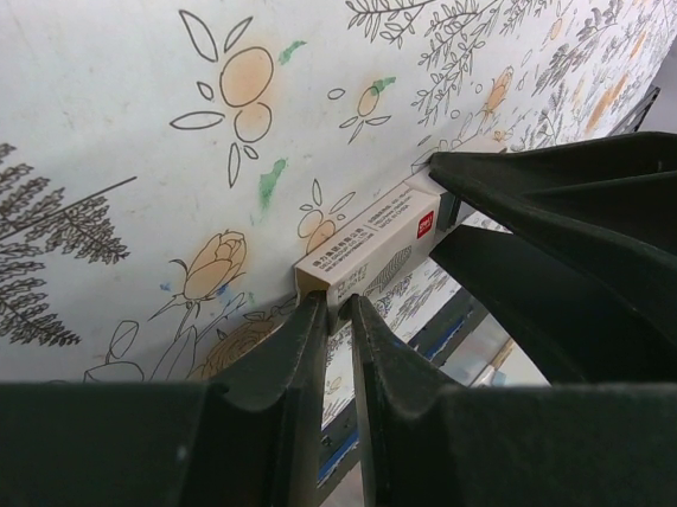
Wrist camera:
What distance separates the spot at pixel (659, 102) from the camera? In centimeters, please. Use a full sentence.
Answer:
The distance between the lens and the spot at pixel (659, 102) is 58.8 cm.
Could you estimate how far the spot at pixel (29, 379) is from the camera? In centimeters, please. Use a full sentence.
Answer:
From the lens, the spot at pixel (29, 379) is about 8.5 cm away.
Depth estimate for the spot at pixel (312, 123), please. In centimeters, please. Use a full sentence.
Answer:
From where the picture was taken, the spot at pixel (312, 123) is about 10.9 cm away.
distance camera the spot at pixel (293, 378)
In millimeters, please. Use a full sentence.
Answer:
Along the camera's viewing axis, the spot at pixel (293, 378) is 81 mm out.
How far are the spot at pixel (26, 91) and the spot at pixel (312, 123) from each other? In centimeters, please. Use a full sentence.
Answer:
Measured in 3D, the distance from the spot at pixel (26, 91) to the spot at pixel (312, 123) is 6.0 cm.
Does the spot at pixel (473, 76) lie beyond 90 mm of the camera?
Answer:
Yes.
